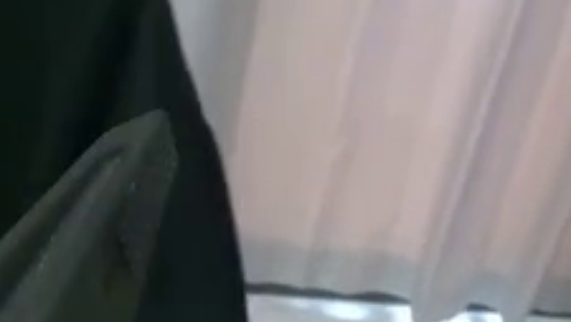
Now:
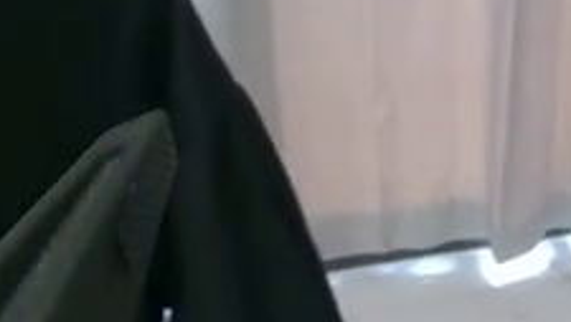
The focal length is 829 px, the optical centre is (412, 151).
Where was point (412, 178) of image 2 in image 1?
[351, 222]
